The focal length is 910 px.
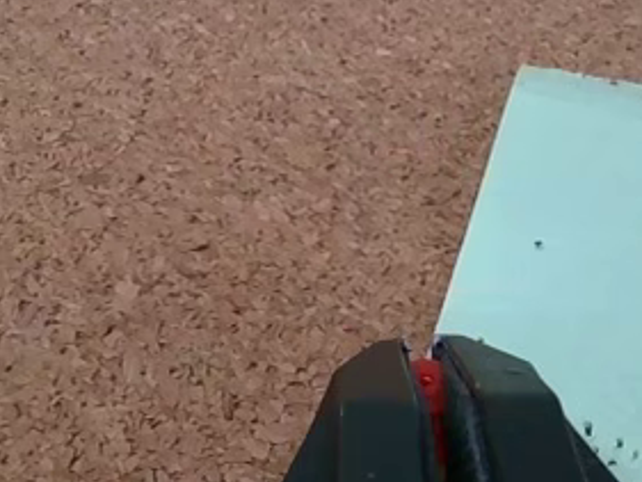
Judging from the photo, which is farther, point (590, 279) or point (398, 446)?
point (590, 279)

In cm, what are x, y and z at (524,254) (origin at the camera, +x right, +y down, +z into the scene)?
(2.7, 0.2, 12.0)

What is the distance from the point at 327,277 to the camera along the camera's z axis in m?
0.118

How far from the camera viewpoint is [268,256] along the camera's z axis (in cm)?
12.0

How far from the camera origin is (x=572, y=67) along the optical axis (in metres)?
0.147

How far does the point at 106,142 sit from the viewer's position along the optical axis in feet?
0.438

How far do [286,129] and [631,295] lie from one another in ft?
0.181

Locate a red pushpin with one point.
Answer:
(426,387)

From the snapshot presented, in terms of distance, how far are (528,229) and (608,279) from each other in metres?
0.013

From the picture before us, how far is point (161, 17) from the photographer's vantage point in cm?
15.3

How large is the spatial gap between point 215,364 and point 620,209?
0.060 metres

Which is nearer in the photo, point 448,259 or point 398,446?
point 398,446

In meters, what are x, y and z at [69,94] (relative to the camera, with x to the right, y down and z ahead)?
(-0.039, -0.022, 0.140)

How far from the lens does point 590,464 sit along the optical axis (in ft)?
0.246

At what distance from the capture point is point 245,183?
0.423 feet

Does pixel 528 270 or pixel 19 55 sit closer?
pixel 528 270

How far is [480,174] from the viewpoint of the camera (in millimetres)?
131
